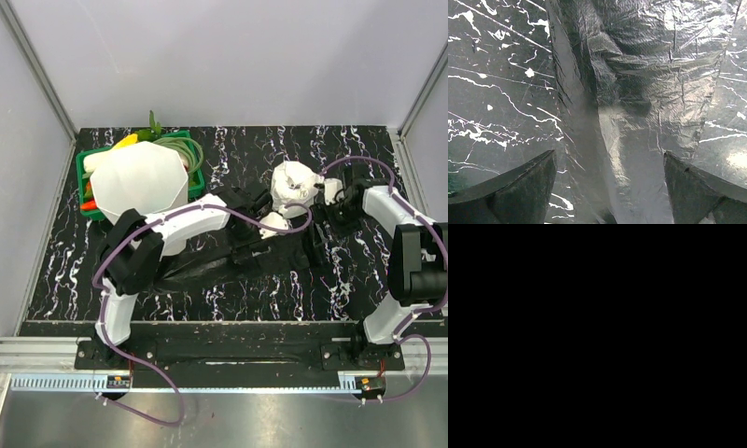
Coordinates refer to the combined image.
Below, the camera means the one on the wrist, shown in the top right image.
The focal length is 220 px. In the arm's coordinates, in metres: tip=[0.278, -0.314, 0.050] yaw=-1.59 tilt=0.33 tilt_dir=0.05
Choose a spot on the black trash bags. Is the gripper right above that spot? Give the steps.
Black trash bags: pixel (644, 77)
Where the gripper would land: (610, 128)
Gap right in the picture ≈ 0.024 m
Gap up in the picture ≈ 0.045 m
Picture right, in the arm's axes = (cos(yaw), sin(yaw)) = (cos(-1.59), sin(-1.59)) = (-0.019, -1.000)
Picture up, in the arm's axes = (-sin(yaw), cos(yaw)) = (1.000, -0.019)
Move = gap right × picture right + gap up × picture up = 0.024 × (-0.019, -1.000) + 0.045 × (1.000, -0.019) = (0.045, -0.025) m
New position = tip + move = (0.278, -0.314) + (0.045, -0.025) = (0.323, -0.339) m
Length of the move = √(0.045² + (-0.025)²) = 0.051 m
Lined up (within 0.02 m)? 0.051 ≥ 0.02, so no
